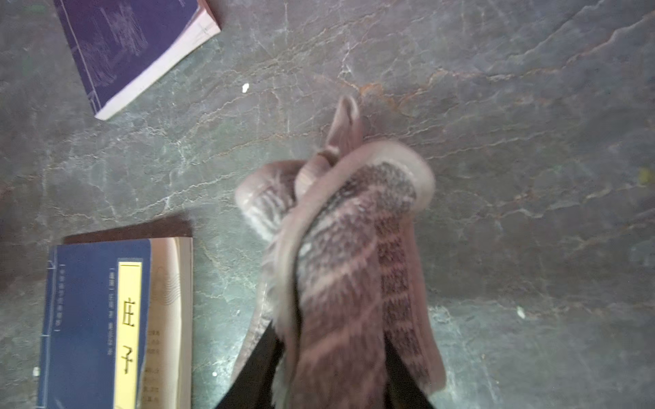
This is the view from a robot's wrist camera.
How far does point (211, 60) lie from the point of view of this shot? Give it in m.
Estimated at 0.192 m.
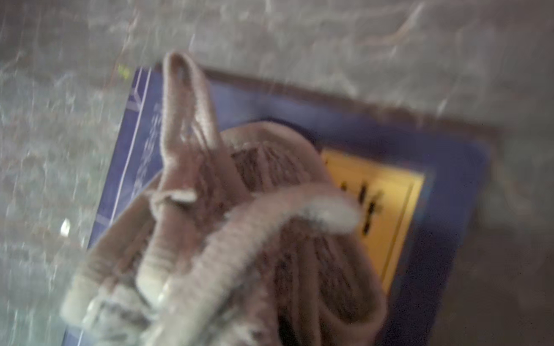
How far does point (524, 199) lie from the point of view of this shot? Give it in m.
Estimated at 0.094 m.
